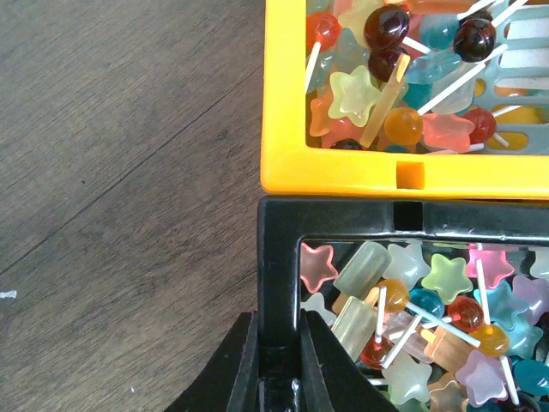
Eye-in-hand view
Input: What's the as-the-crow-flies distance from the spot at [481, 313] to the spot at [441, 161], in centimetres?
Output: 9.7
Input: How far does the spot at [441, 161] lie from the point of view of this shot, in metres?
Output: 0.086
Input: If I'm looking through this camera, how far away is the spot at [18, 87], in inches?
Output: 6.2
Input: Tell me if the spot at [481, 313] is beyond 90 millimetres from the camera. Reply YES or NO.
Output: YES
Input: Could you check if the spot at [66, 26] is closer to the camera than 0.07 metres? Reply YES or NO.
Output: NO
